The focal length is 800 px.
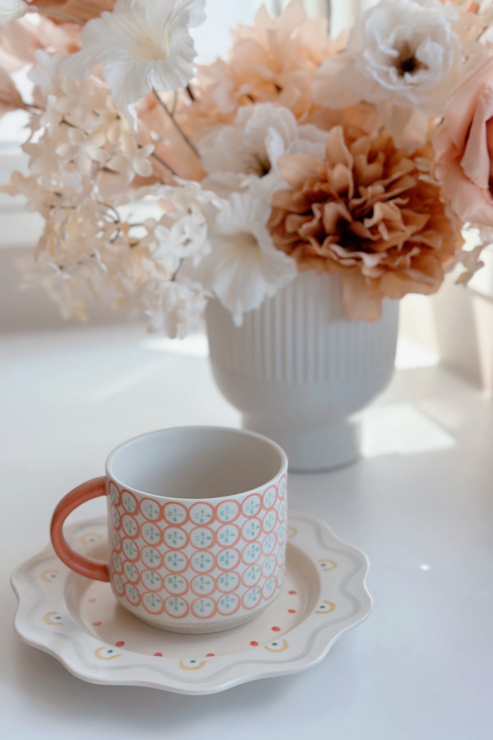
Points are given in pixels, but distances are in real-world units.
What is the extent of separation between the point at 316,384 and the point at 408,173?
177 mm

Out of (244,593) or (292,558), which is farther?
(292,558)

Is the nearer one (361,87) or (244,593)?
(244,593)

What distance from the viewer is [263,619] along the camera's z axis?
0.46 m

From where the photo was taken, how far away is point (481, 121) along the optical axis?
48 cm

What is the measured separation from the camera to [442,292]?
3.17 ft

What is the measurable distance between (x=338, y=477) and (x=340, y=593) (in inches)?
8.4

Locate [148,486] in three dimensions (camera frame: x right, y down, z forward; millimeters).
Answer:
(-61, 73, 498)

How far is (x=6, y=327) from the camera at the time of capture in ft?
3.64

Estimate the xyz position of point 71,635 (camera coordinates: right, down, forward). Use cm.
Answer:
(-9, 14, 43)

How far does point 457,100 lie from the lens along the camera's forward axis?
0.48 meters

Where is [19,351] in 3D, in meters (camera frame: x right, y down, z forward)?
(-0.29, -0.02, 1.02)

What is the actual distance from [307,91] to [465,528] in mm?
346

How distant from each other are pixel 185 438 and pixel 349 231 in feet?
0.65

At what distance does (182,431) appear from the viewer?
1.67 ft

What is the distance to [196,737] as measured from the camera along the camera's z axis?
1.27ft

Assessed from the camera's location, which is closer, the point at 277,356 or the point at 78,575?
the point at 78,575

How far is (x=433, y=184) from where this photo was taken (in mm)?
568

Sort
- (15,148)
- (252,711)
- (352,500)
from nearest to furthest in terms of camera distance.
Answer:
(252,711) < (352,500) < (15,148)

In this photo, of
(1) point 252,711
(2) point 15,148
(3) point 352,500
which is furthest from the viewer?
(2) point 15,148

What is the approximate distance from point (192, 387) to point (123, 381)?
85 mm

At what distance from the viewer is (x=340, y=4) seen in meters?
1.11

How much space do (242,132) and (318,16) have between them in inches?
28.6
